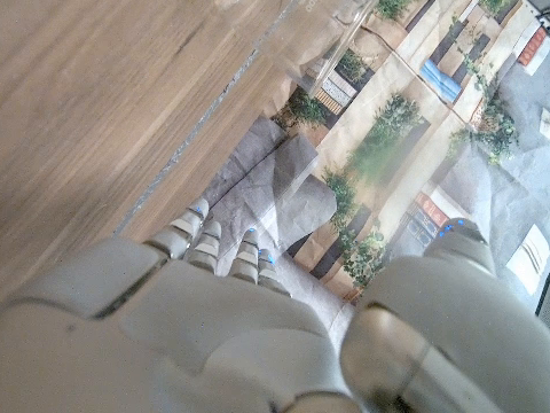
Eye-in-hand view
**How far off is the spot at pixel (x=486, y=118) from whoever took this picture?**
I'd say 71.7cm.

**How far off is the spot at pixel (x=532, y=25) from whoever took this picture?**
I'd say 84.0cm.

**How far off is the spot at pixel (x=183, y=114) from whoever took this picture?**
I'd say 24.2cm.

